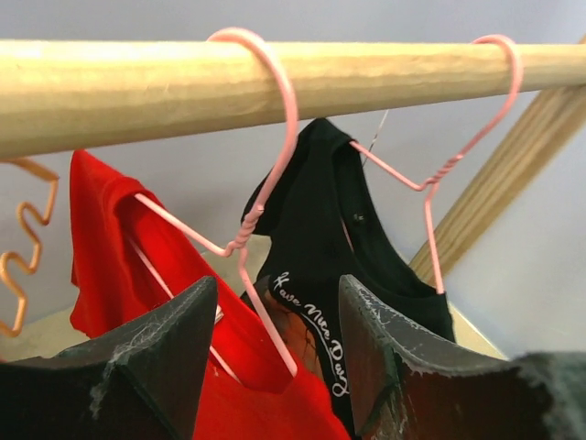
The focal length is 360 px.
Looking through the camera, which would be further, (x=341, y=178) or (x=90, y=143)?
(x=341, y=178)

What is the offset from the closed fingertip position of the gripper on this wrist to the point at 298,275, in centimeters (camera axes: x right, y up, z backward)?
(1.0, -3.8, -27.9)

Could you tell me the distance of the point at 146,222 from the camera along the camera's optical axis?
0.258 meters

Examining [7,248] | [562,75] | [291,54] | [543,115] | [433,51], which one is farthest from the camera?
[7,248]

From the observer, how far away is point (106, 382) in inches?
2.37

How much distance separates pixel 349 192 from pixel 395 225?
1.875ft

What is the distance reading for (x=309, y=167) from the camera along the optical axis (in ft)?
1.458

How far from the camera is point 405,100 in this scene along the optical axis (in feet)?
0.526

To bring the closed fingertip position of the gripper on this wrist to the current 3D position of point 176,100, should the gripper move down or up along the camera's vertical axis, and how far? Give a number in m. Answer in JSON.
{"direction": "up", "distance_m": 0.060}

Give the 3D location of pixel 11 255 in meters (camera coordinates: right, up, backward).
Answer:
(-0.394, -0.044, -0.484)

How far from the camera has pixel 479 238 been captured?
0.415 meters

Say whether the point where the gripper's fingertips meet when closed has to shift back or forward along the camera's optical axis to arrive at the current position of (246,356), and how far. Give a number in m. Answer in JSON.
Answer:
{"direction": "forward", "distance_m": 0.083}

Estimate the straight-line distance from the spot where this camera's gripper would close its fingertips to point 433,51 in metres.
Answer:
0.124

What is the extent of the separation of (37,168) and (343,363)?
432 mm

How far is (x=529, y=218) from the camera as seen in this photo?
0.659 m

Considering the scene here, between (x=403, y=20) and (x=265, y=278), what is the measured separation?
54.5cm

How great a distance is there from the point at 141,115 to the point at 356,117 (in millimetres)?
734

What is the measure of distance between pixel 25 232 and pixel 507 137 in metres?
0.599

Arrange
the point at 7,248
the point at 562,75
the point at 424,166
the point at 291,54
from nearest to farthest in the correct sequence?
the point at 291,54 → the point at 562,75 → the point at 7,248 → the point at 424,166

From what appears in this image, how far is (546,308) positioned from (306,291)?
0.549 metres

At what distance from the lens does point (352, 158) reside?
366mm

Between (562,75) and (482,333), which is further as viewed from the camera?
(482,333)

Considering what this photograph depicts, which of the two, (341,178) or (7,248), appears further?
(7,248)

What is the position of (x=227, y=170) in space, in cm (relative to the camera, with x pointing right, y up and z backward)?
(-12.7, 9.4, -64.5)

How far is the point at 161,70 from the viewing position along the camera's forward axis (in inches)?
3.82

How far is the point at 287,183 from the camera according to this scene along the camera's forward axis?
19.94 inches

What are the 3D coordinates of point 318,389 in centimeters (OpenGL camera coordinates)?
(1.1, -8.8, -18.9)
